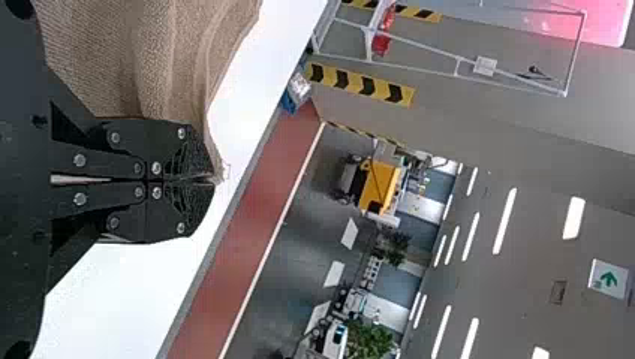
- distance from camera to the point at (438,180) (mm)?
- 13938mm.
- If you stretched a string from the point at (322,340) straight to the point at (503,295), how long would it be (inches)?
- 144.9in.
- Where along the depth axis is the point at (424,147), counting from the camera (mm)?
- 2646mm.
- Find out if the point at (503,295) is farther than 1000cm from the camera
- No.
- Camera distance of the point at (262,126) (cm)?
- 42.5cm.
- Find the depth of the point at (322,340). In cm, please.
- 669.3cm.
